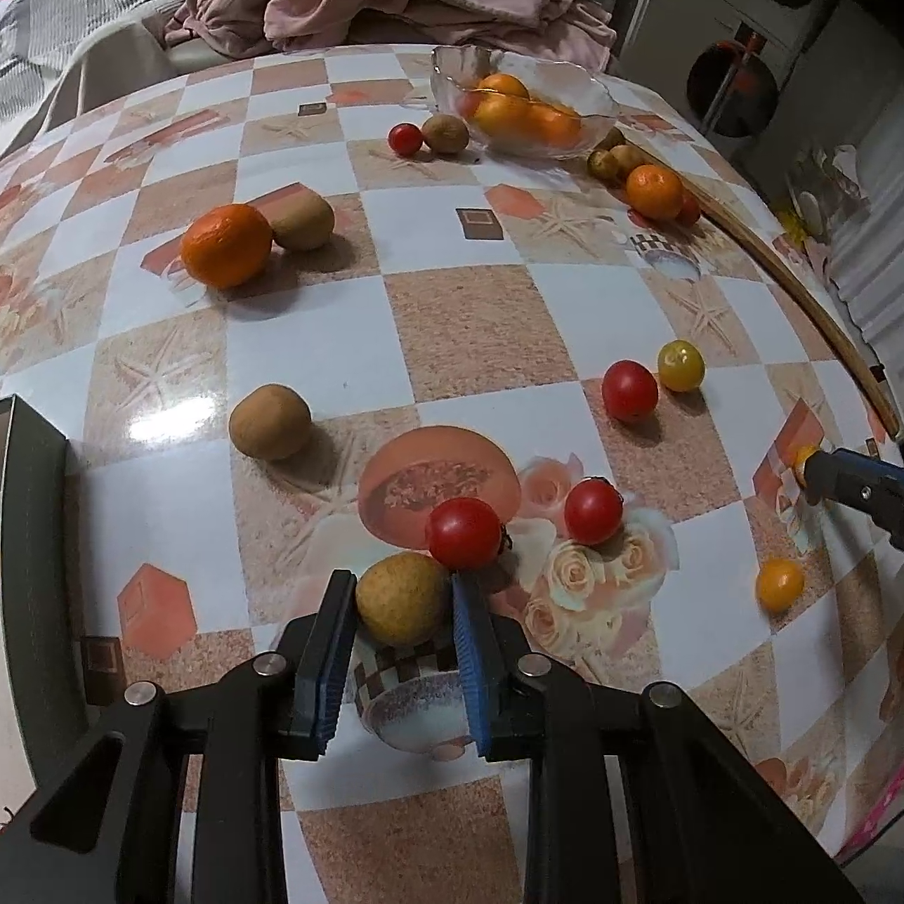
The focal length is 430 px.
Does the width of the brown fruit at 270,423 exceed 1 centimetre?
Yes

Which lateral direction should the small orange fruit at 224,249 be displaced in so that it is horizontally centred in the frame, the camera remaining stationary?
Right

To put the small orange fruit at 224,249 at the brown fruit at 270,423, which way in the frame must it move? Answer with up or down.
Down

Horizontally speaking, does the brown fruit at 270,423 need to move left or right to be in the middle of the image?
Right

